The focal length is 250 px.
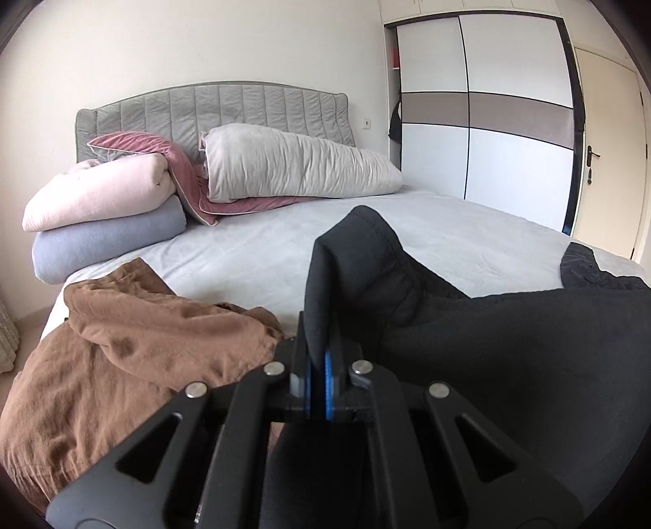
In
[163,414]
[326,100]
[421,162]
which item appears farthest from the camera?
[421,162]

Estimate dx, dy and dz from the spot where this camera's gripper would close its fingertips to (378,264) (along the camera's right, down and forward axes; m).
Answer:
(0.035, -0.032, 0.011)

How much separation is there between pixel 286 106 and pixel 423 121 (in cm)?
117.6

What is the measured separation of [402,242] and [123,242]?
2.581 ft

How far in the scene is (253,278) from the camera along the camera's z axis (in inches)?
20.01

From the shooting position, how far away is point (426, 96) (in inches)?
63.01

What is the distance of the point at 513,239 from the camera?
24.15 inches

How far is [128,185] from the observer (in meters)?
0.50

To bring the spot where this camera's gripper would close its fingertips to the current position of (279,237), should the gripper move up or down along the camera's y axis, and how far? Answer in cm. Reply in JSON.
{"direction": "up", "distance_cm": 9.6}

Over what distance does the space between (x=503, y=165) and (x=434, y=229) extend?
1.31 meters

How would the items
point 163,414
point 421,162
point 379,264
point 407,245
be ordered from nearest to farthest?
point 163,414 → point 379,264 → point 407,245 → point 421,162

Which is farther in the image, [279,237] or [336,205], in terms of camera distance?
[336,205]

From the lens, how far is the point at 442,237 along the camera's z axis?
641 millimetres

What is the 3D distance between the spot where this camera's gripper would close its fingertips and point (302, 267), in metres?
0.40

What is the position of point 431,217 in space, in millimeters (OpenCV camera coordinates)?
(393, -144, 796)

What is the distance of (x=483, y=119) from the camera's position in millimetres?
1330

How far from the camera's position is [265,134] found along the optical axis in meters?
0.82

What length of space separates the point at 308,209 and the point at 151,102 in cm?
90.2

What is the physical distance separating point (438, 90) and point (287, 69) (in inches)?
47.57

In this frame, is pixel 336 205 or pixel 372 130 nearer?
pixel 336 205

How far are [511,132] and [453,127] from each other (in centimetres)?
48.4

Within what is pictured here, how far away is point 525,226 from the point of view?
72.1cm

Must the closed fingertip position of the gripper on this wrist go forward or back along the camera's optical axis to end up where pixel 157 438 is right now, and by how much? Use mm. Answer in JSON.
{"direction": "back", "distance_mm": 84}

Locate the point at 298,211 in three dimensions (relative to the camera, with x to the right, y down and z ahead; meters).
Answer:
(-0.066, -0.175, 0.902)

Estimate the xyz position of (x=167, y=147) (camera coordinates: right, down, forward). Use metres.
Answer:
(-0.470, -0.351, 0.633)

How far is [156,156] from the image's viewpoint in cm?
55.1

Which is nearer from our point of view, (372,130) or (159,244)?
(159,244)
